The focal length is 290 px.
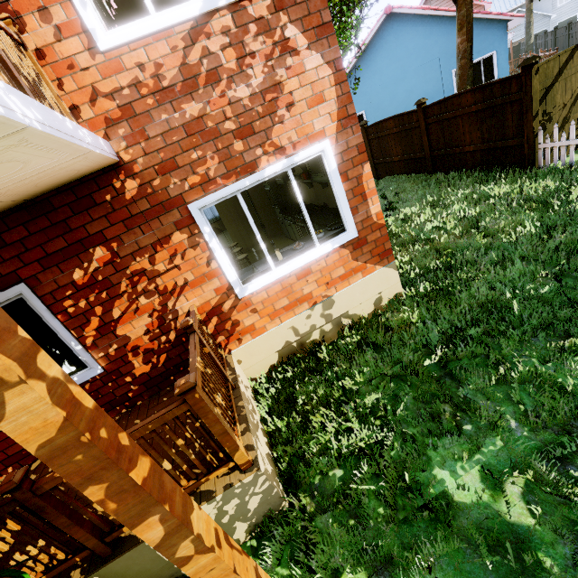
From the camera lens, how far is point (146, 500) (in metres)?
1.20

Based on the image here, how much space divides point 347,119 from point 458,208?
467 centimetres

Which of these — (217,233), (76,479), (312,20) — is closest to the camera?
(76,479)

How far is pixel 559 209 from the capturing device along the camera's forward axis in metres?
5.43

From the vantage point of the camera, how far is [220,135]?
340 cm

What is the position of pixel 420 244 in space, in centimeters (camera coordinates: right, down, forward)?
(286, -97, 629)

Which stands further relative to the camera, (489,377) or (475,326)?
(475,326)

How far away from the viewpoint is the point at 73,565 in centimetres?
245

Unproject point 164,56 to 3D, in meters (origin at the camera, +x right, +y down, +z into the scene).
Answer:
(-1.30, -2.43, 3.02)

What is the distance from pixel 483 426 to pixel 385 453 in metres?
1.00

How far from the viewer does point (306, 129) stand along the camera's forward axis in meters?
3.68

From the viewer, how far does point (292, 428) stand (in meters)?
3.48

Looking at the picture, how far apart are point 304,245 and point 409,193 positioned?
6.45 meters

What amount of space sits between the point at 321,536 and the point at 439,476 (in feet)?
3.94

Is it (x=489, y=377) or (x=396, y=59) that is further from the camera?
(x=396, y=59)

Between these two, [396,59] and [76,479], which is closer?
[76,479]

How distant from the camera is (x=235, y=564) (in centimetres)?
155

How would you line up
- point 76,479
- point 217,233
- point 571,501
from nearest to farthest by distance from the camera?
point 76,479
point 571,501
point 217,233

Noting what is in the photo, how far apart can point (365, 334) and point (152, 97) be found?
4.14 metres

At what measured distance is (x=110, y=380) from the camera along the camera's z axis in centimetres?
392

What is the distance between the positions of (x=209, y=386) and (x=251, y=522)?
1.35 m

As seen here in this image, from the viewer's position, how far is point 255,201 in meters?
8.52

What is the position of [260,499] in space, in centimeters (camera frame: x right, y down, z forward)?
(-26, 195, 268)
